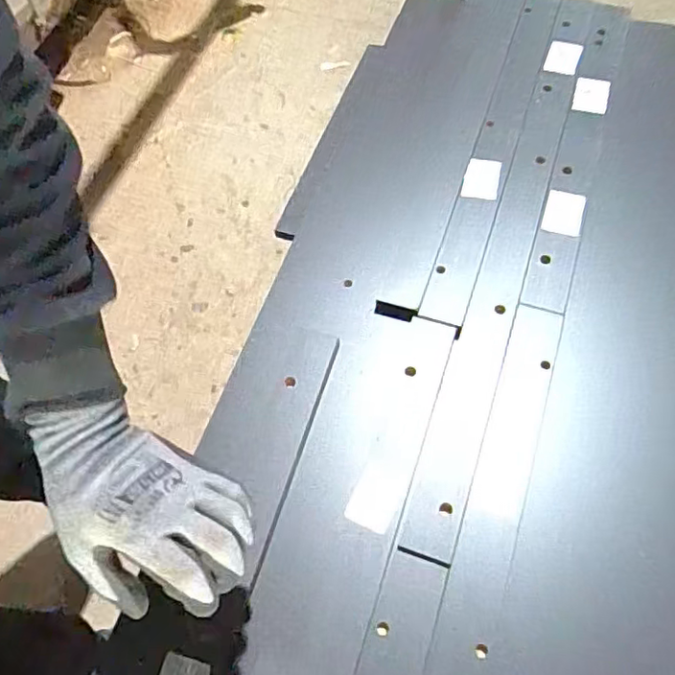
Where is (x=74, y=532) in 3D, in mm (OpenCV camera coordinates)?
(-173, 128, 391)

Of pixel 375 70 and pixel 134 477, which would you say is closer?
pixel 134 477

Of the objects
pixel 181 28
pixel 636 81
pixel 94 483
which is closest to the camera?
pixel 94 483

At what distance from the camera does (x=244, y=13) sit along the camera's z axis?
185.3 centimetres

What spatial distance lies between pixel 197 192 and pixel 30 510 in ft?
2.829

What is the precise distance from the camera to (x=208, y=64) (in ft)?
5.805

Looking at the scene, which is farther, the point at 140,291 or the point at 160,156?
the point at 160,156

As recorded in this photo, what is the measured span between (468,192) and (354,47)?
4.188ft

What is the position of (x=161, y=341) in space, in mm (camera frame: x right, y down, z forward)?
(-406, 10, 1369)

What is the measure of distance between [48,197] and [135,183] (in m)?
1.340

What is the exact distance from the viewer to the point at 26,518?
1207 mm

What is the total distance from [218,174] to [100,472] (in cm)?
132.4

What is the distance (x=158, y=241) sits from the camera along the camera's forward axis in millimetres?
1504

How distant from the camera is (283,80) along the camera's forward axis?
1721mm

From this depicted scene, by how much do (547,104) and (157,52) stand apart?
1.421 meters

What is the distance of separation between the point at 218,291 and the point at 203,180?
365 millimetres

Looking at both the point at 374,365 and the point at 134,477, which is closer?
the point at 134,477

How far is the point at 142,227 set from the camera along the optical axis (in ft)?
5.002

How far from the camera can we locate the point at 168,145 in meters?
1.660

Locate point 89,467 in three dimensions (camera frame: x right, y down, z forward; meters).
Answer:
(-0.164, 0.086, 0.393)

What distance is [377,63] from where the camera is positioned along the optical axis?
102.9cm

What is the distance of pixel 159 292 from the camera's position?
1.418 metres

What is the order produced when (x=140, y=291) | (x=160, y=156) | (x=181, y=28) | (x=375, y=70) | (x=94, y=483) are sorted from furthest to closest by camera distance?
1. (x=181, y=28)
2. (x=160, y=156)
3. (x=140, y=291)
4. (x=375, y=70)
5. (x=94, y=483)
